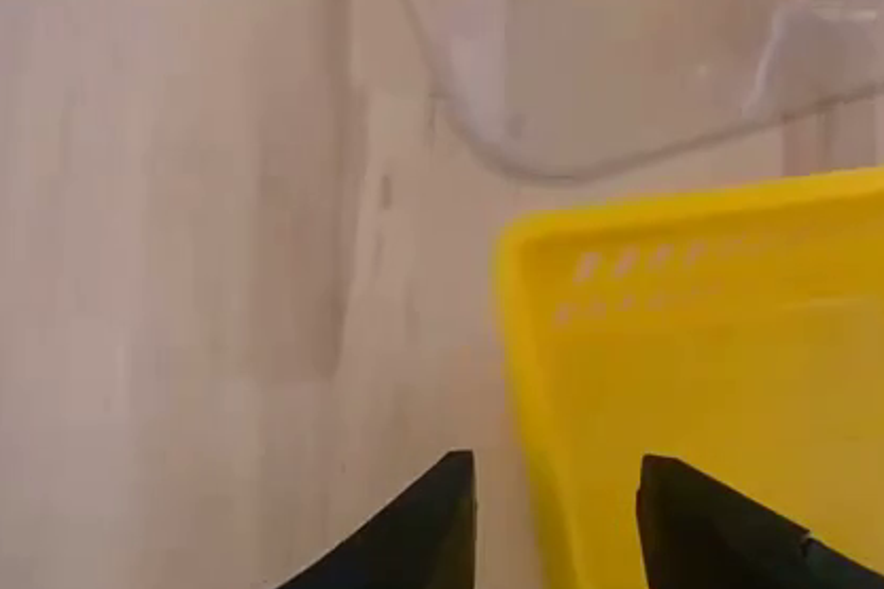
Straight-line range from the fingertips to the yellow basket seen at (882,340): 11 centimeters.
